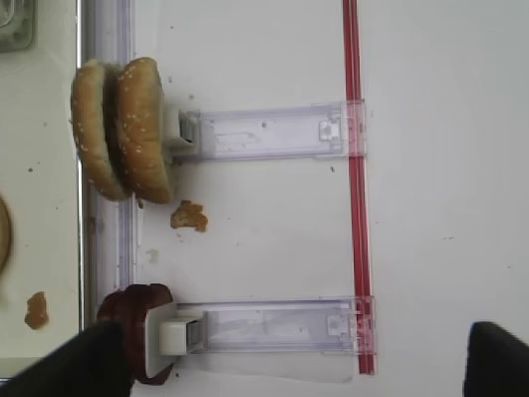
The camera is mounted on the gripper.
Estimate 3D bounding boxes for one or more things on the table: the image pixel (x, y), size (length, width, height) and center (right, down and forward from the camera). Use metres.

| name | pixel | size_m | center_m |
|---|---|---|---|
| clear plastic tray | [171, 332] | [0.135, 0.038, 0.055] | [0.002, 0.085, 0.304] |

